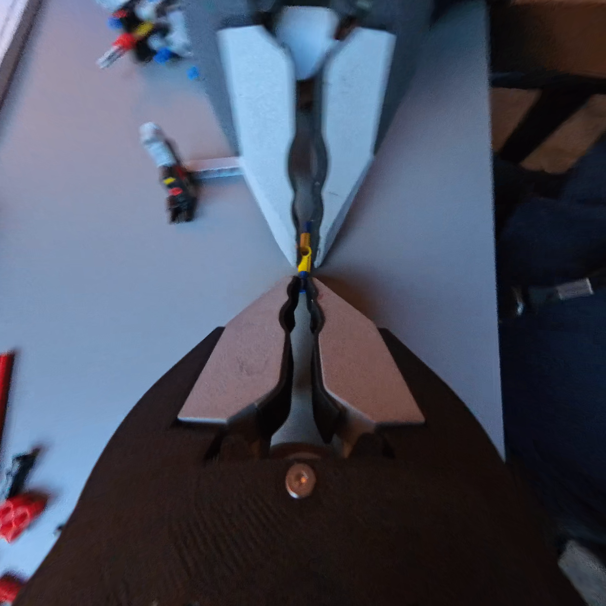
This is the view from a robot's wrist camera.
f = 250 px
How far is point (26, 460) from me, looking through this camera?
Approx. 12.2 centimetres

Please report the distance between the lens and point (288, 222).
Approx. 13.1 centimetres

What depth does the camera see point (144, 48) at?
Approx. 17.7 centimetres

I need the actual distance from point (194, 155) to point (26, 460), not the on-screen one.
Approx. 19.0 centimetres

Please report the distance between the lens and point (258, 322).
Approx. 9.7 centimetres

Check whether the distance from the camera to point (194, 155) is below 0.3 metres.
Yes

